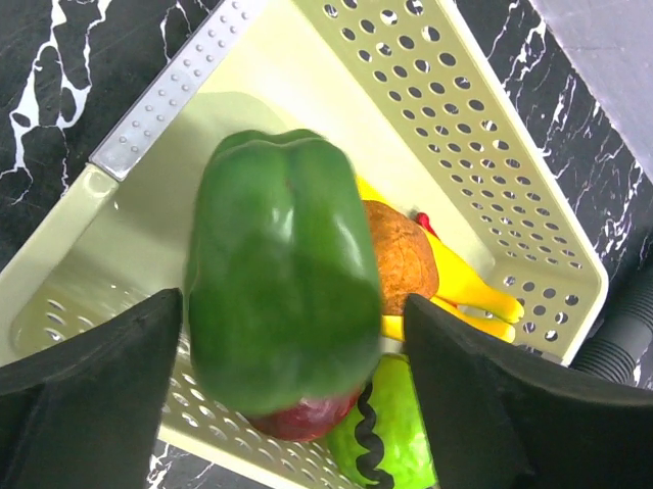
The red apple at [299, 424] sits 0.087 m from the gripper's fingertips.
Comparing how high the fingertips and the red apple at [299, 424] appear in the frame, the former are higher.
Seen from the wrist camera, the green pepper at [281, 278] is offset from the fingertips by 0.002 m to the left.
